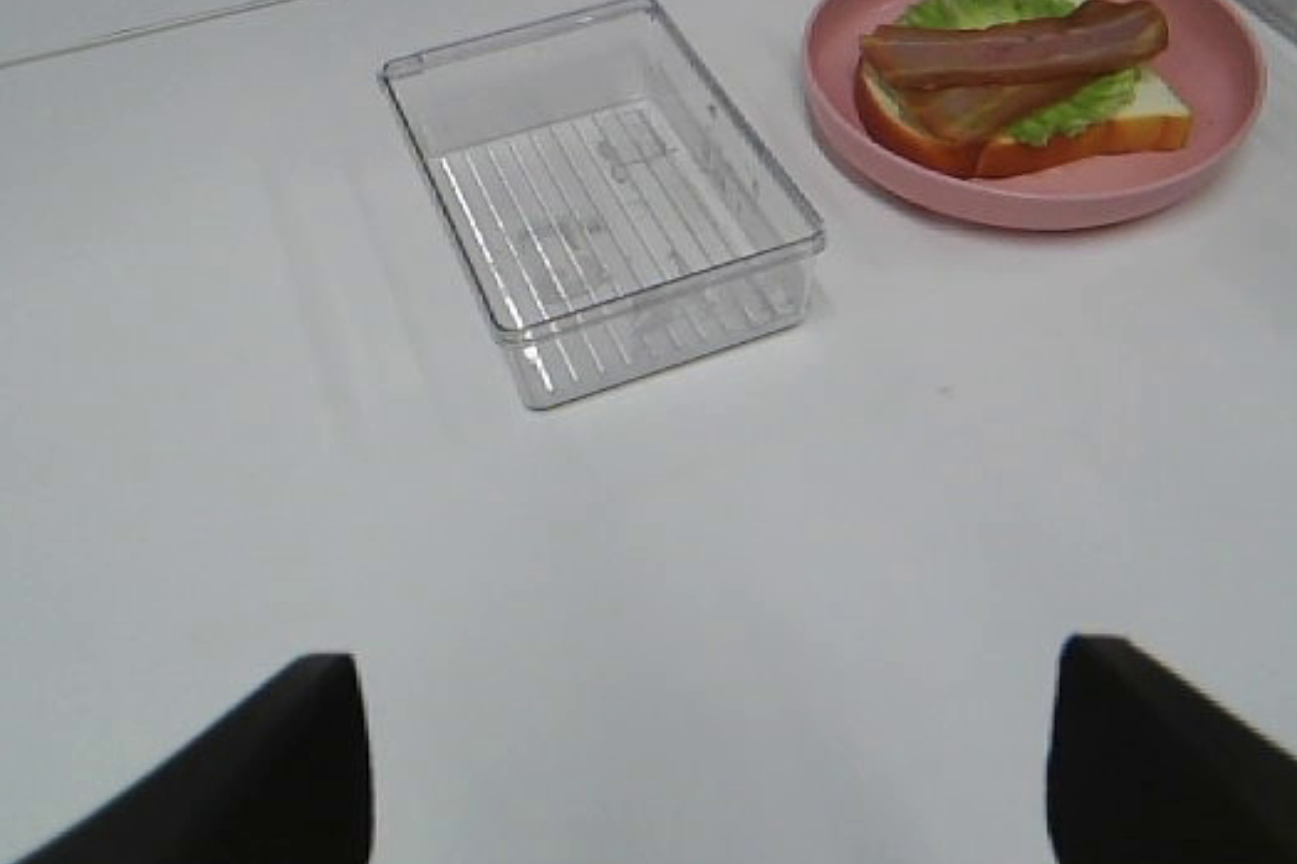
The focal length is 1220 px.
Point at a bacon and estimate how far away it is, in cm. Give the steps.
Pixel: (1110, 35)
Edge pixels: (871, 65), (1165, 27)
Span in the image = sqrt((1165 - 871)^2 + (65 - 27)^2) = 296 px
Real span ≈ 13.3 cm
Distance from the camera = focal length * real span / span in the image = 1220 * 13.3 / 296 = 54.8 cm
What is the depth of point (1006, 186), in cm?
54.6
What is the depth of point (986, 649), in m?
0.40
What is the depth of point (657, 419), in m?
0.47
